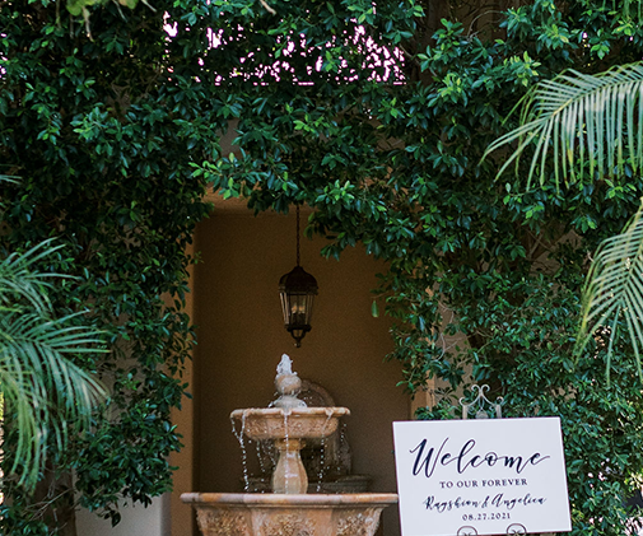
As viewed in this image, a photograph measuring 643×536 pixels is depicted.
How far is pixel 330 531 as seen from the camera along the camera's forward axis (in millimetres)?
7809

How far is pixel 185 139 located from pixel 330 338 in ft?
14.9

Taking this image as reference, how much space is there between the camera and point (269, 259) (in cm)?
1224

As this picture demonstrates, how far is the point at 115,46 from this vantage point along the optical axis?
795 cm

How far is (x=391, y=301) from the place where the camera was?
860 centimetres

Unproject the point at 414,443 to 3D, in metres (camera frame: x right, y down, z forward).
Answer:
(0.51, 0.94, 7.71)

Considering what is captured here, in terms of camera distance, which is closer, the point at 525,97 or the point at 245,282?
the point at 525,97

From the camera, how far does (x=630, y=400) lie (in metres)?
8.54

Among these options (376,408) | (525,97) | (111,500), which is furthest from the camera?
(376,408)

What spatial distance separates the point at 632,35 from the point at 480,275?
5.50 feet

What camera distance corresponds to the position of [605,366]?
8371mm

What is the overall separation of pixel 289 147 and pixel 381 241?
30.4 inches

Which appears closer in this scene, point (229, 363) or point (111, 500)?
point (111, 500)

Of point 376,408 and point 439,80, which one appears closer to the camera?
point 439,80

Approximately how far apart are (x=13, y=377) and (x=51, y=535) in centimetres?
310

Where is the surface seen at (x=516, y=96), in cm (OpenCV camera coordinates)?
(111, -98, 792)

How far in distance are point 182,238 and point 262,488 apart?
3.43m

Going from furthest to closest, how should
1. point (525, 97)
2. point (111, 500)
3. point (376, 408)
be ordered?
point (376, 408), point (111, 500), point (525, 97)

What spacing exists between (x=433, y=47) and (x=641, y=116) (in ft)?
7.52

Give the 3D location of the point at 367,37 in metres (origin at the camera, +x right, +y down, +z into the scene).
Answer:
(0.27, -1.36, 8.27)

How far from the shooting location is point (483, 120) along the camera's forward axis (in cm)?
799

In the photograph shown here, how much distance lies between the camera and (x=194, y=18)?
7.90 m

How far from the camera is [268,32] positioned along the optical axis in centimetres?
810
